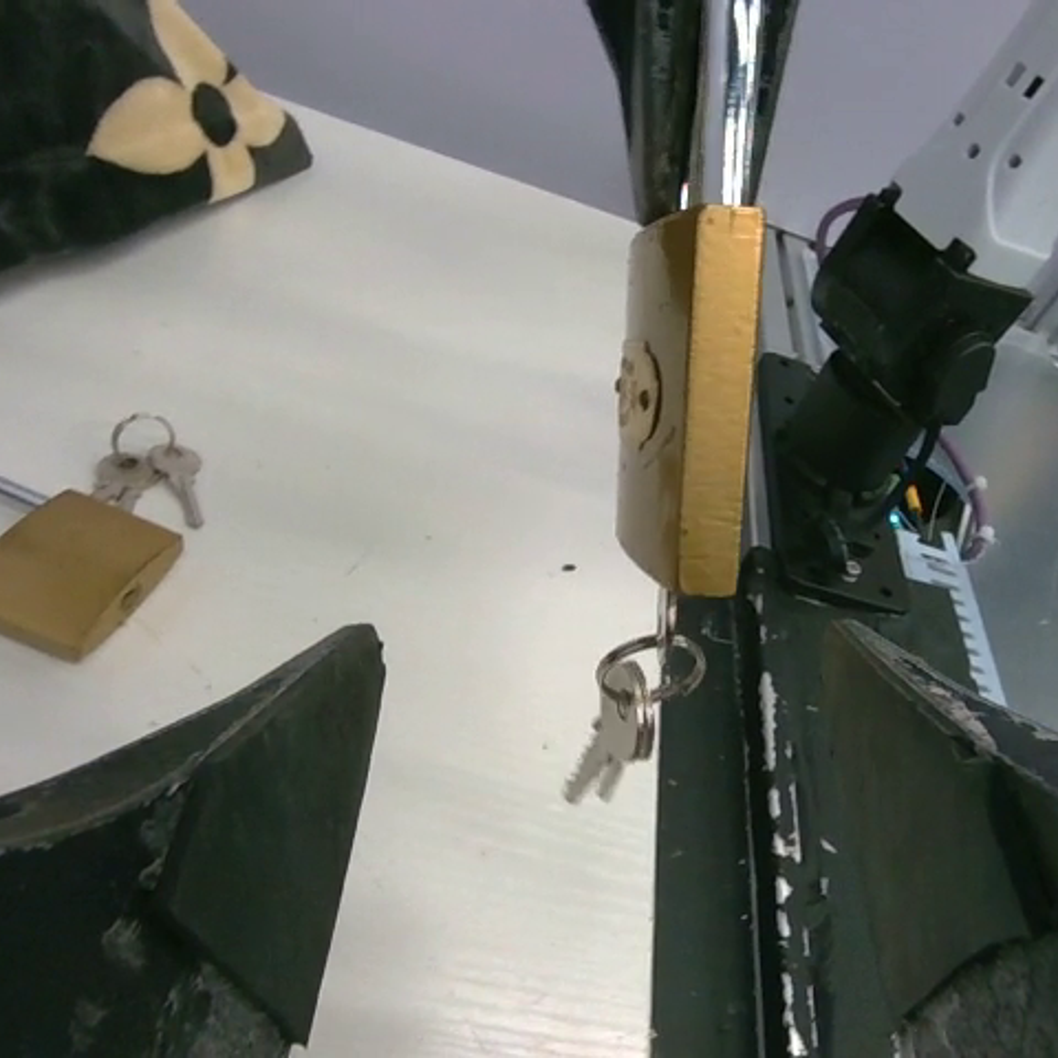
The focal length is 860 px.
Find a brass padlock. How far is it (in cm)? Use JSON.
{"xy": [695, 263], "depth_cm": 10.8}
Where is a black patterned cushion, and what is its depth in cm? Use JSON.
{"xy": [58, 122], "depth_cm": 37.0}
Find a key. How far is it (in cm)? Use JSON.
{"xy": [175, 461], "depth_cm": 34.3}
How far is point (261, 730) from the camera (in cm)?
9.7
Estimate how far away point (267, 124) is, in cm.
48.6
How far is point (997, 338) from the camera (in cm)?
38.2
